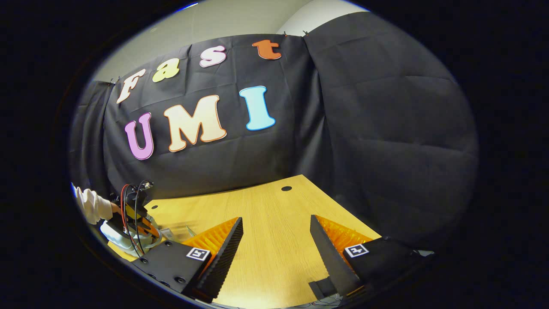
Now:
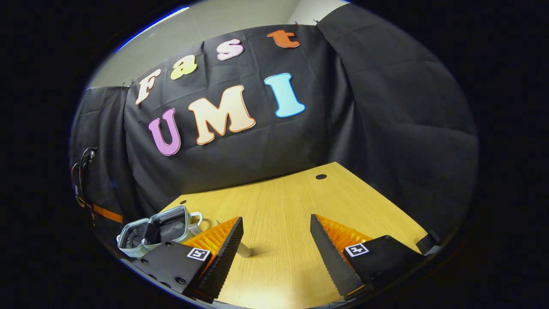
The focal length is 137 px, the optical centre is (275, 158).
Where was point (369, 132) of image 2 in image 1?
[337, 147]
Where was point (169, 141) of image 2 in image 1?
[142, 146]
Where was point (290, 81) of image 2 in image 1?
[264, 94]
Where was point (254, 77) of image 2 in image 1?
[230, 87]
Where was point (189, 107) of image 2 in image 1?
[165, 113]
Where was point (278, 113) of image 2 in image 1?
[248, 126]
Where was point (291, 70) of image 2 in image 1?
[267, 83]
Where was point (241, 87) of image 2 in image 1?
[216, 97]
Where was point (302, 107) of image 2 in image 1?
[272, 121]
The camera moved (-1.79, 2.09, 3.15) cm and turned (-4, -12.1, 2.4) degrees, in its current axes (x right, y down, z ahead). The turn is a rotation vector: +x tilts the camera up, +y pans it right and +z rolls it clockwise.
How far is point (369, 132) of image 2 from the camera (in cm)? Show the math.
Match in image 1: (337, 147)
Lens distortion: too large to triangulate
Depth by eye ≈ 68.0 cm
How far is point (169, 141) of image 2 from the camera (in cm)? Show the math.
Match in image 1: (142, 146)
Lens distortion: too large to triangulate
Depth by eye ≈ 71.2 cm
